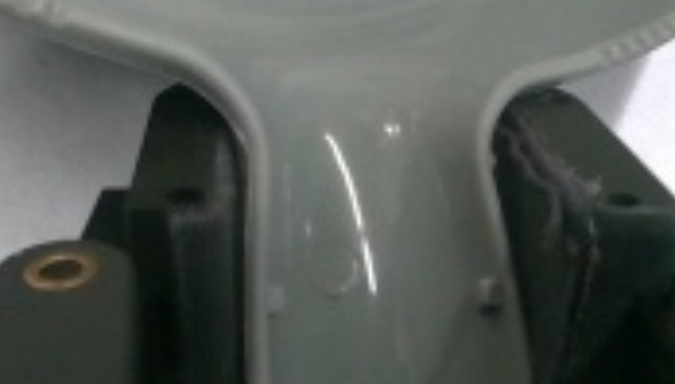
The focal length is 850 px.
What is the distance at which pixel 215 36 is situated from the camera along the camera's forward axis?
0.110m

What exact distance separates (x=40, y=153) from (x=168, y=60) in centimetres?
3.1

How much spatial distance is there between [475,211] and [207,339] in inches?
1.33

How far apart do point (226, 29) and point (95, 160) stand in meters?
0.026

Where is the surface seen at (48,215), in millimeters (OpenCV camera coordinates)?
(-39, 3, 112)

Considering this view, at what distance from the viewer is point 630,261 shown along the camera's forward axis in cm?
8.1

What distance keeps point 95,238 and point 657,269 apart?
0.186 ft

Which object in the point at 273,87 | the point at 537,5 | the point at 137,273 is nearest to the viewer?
the point at 137,273

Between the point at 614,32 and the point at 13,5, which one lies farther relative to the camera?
the point at 614,32

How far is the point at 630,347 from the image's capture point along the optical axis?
0.275ft

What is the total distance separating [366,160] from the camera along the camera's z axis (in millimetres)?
97

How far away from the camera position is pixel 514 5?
127mm

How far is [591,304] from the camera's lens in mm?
82

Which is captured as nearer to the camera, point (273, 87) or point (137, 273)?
point (137, 273)

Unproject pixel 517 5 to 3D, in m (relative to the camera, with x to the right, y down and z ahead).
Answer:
(0.027, -0.028, 0.127)

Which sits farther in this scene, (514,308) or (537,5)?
(537,5)

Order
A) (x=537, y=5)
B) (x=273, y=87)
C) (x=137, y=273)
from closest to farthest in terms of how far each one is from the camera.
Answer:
(x=137, y=273)
(x=273, y=87)
(x=537, y=5)

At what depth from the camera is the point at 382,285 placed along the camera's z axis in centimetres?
9.1

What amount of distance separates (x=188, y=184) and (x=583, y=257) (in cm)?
3.9

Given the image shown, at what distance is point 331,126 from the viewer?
0.099 m

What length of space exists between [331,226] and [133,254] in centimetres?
2.3

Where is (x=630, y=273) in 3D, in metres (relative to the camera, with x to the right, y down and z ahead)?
(0.028, 0.008, 0.081)

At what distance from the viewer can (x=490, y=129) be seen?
3.94 inches
